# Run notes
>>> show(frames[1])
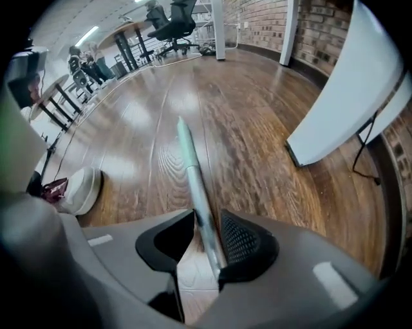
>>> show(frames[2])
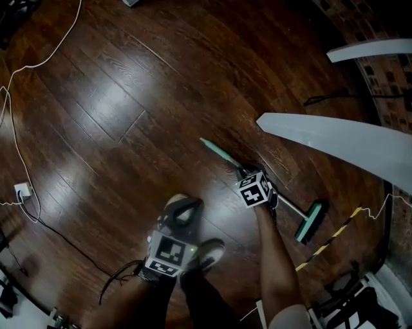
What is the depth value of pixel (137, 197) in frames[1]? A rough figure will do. 132 mm
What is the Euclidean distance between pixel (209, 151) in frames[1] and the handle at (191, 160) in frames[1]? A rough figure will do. 33 mm
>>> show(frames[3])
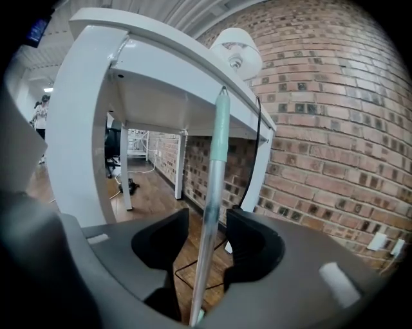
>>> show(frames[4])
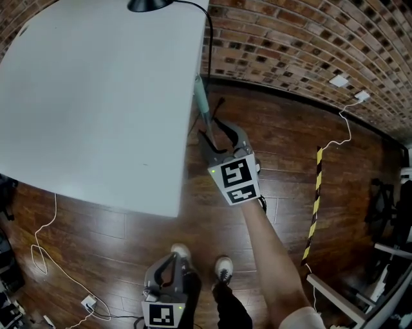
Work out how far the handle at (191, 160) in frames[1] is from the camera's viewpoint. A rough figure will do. 144 mm
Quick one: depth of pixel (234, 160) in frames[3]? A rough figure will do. 565 mm
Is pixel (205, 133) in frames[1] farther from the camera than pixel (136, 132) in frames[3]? No
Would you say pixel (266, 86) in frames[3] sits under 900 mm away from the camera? Yes
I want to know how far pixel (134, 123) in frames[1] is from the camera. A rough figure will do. 218 mm
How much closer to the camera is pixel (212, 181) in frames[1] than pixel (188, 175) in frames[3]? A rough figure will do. 798 mm
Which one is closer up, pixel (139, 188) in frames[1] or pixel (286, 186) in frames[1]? Pixel (286, 186) in frames[1]
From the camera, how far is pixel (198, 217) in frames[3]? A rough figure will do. 785 mm
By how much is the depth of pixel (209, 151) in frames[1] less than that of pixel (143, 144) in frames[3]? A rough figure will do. 2366 mm
